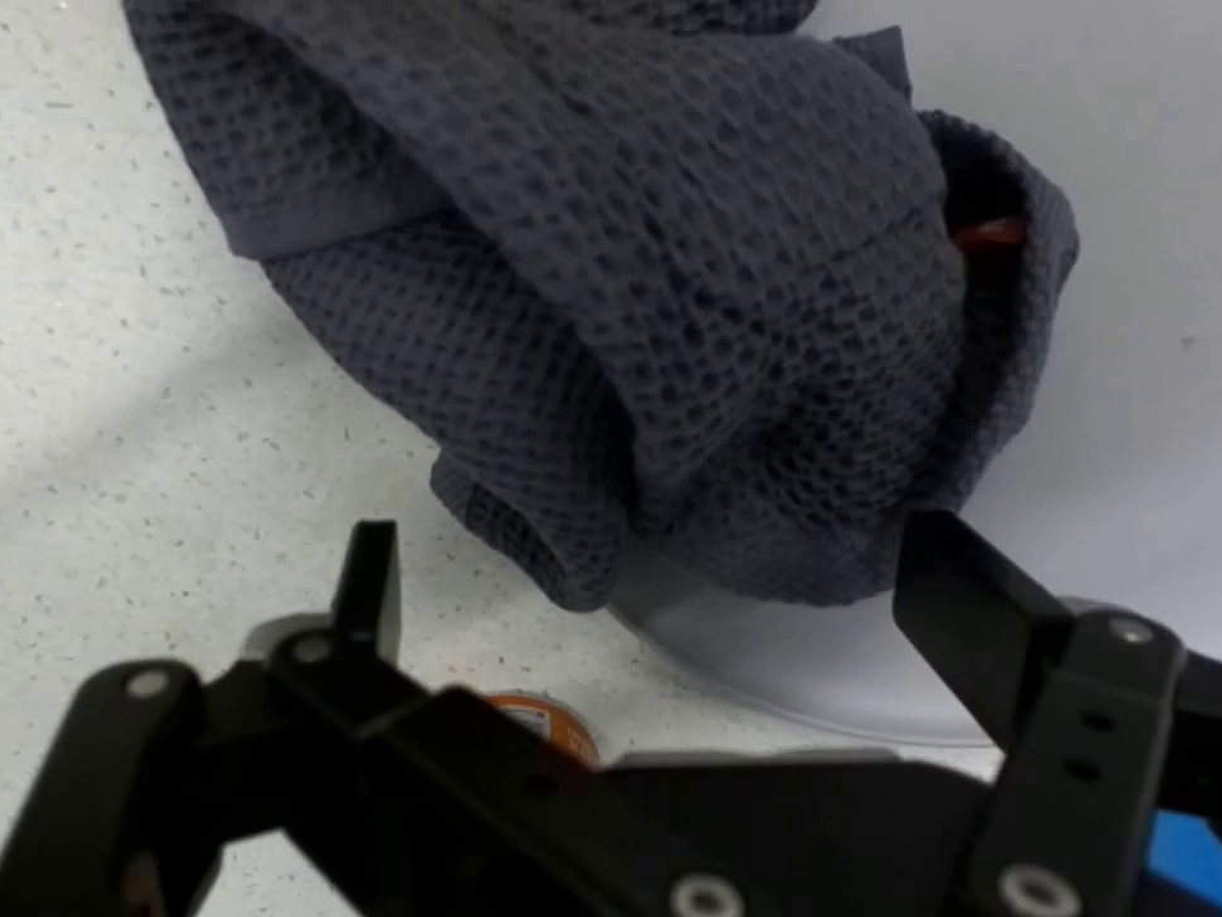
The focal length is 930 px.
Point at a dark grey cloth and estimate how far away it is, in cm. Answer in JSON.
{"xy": [671, 280], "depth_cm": 13.6}
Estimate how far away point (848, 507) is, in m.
0.188
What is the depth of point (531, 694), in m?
0.292
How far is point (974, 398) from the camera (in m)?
0.180
